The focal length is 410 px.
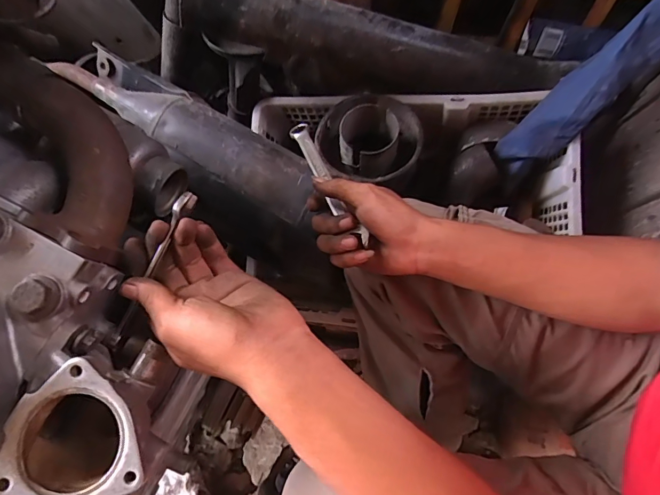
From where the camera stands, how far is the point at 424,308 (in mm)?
442

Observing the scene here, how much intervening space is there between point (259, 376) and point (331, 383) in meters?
0.044

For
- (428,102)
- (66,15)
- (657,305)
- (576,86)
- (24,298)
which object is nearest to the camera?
(24,298)

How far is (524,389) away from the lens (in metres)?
0.472

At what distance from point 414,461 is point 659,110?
24.06 inches

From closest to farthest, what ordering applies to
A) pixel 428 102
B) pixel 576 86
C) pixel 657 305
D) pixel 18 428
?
pixel 18 428
pixel 657 305
pixel 576 86
pixel 428 102

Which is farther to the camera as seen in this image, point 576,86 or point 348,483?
point 576,86

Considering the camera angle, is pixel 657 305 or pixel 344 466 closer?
pixel 344 466

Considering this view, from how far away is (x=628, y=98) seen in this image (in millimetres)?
625

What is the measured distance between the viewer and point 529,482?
0.338 m

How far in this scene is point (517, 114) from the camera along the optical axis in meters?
0.597

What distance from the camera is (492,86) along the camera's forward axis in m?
0.574

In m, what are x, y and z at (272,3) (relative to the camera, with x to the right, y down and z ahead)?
(-0.069, -0.292, 0.494)

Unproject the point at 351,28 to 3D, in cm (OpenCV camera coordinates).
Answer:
(2.7, -28.1, 53.0)

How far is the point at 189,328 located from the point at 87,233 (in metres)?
0.114

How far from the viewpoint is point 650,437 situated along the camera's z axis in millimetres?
376

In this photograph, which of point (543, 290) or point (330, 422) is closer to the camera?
point (330, 422)

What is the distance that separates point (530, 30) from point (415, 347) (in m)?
0.506

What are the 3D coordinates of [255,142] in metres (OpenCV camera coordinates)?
(-0.098, -0.140, 0.549)

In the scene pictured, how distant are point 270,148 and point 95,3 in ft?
1.627

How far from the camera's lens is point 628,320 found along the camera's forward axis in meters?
0.381

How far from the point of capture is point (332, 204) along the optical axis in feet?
1.366

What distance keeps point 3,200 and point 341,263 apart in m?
0.263
